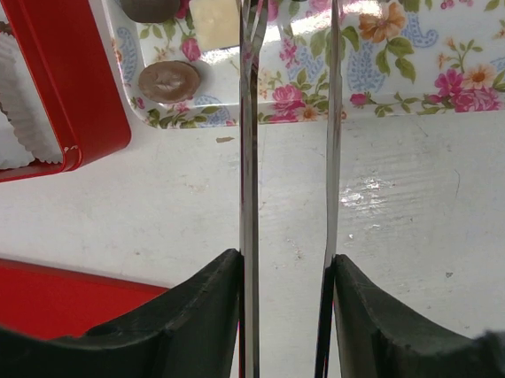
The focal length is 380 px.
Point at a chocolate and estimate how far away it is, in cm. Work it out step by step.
Position in the image: (170, 79)
Edges: (138, 82), (199, 82)
Apparent span = 199 − 138 = 61 px
Physical span ≈ 3.7 cm
Depth = focal length × physical span / apparent span = 380 × 3.7 / 61 = 23.0 cm
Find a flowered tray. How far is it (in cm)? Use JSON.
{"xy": [444, 55], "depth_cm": 21.9}
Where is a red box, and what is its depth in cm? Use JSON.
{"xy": [55, 30], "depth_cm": 20.7}
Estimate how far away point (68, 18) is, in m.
0.216
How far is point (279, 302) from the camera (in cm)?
30.9
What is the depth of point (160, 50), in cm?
24.0
